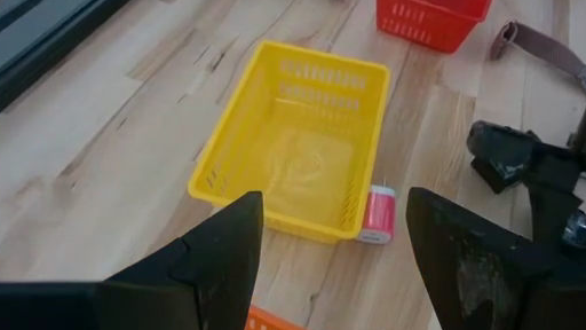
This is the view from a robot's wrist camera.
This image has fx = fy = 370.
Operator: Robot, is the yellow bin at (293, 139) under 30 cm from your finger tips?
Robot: yes
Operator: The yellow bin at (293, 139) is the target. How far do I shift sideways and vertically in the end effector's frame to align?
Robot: 2.2 cm left and 5.4 cm down
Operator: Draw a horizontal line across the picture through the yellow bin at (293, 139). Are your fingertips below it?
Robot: yes
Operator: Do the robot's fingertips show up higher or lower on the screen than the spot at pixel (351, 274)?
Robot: higher
